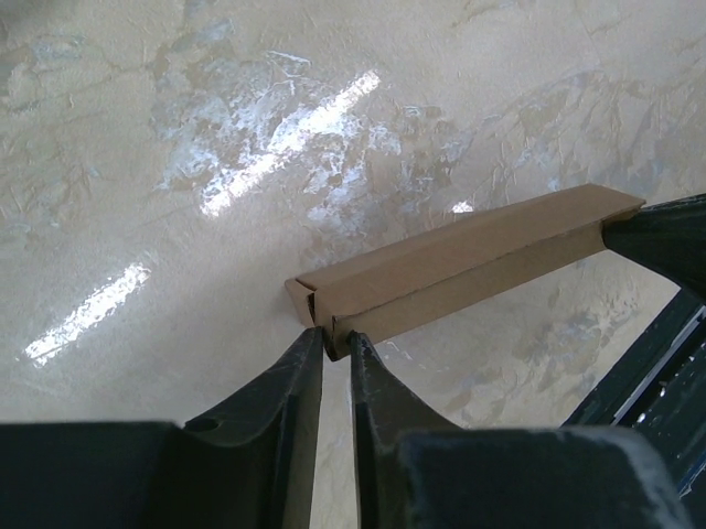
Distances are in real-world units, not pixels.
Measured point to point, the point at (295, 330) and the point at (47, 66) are 6.8 inches apart.
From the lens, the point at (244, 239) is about 8.8 inches away.
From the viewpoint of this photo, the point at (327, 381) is 9.4 inches away.
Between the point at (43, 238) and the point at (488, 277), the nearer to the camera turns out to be the point at (488, 277).
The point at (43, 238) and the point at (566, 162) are 11.6 inches apart.
